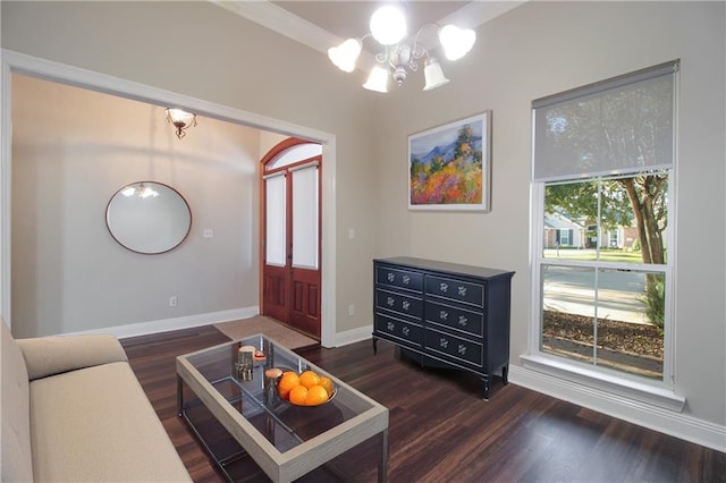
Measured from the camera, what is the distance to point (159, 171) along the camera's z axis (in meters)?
3.98

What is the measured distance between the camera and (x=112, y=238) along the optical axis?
368 centimetres

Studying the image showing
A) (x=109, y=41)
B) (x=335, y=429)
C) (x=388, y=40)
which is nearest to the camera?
(x=335, y=429)

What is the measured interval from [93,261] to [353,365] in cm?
307

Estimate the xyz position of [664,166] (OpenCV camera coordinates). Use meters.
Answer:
(1.86, -0.47, 2.01)

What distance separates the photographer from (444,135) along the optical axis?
3.14 meters

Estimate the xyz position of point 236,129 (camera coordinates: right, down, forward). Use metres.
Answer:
(-1.79, -1.58, 4.59)

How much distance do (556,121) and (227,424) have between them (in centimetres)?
288

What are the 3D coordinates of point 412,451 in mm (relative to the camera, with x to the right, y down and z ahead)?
(281, 1197, 1848)

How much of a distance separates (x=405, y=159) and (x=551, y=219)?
5.24 feet

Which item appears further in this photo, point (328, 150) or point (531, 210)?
point (328, 150)

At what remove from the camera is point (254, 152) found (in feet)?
15.7

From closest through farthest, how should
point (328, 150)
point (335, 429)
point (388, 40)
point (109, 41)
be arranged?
point (335, 429) → point (388, 40) → point (109, 41) → point (328, 150)

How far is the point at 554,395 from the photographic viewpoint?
2.46m

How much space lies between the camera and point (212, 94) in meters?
2.69

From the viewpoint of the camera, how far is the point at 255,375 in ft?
6.63

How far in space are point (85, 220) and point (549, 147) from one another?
458cm

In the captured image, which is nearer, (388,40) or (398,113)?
(388,40)

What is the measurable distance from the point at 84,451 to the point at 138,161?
3.58m

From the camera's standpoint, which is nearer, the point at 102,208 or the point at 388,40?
the point at 388,40

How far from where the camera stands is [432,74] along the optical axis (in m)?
2.09

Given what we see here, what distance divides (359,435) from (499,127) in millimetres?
2533

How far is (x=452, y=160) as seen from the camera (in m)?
3.08
